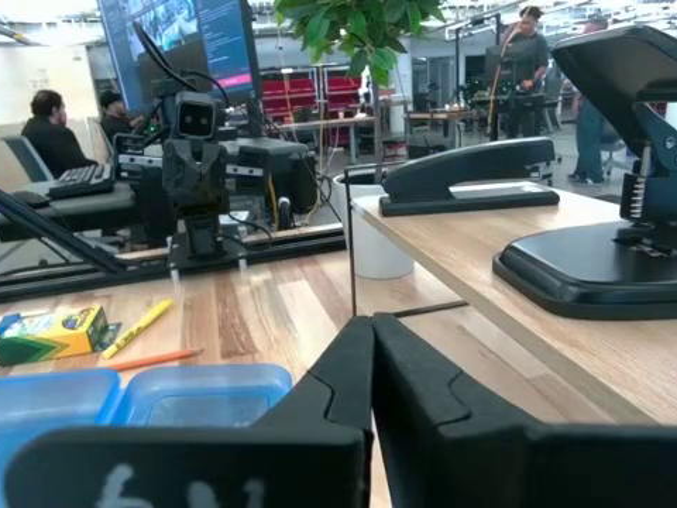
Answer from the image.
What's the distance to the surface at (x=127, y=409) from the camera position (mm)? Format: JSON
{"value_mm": 382}
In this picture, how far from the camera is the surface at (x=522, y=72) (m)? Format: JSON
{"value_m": 4.006}
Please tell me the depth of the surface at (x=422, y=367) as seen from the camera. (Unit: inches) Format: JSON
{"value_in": 3.0}
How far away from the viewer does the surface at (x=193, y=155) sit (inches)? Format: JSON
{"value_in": 21.9}
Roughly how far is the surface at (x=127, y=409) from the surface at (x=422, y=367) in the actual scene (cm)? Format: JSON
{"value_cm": 37.8}
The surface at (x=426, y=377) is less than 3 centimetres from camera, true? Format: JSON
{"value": false}
